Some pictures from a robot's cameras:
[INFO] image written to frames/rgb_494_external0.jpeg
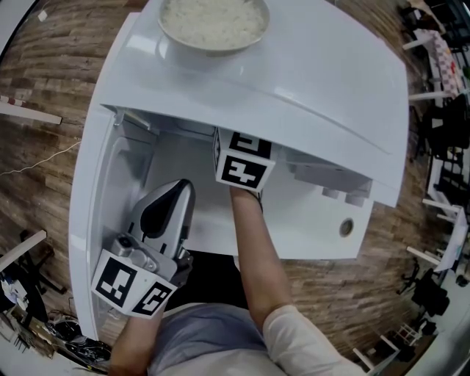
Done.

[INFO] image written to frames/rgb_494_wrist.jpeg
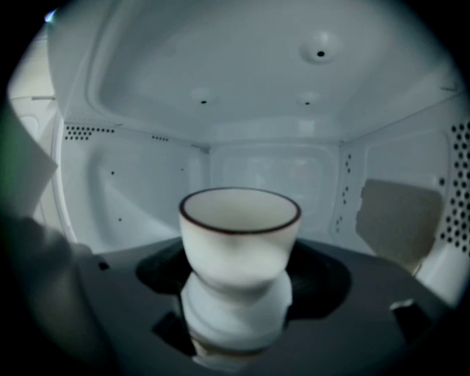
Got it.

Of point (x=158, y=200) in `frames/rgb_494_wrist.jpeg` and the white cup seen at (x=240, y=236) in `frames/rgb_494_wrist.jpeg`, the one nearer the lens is the white cup seen at (x=240, y=236) in `frames/rgb_494_wrist.jpeg`.
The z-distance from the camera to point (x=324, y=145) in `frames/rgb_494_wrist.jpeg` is 170 millimetres.
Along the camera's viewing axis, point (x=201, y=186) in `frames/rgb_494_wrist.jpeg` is 257 millimetres out.
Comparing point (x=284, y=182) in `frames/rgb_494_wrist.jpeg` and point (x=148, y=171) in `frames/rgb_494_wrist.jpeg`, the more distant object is point (x=284, y=182) in `frames/rgb_494_wrist.jpeg`.
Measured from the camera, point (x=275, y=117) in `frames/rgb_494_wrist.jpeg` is 154 millimetres away.
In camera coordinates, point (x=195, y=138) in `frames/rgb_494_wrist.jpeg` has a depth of 209 millimetres.
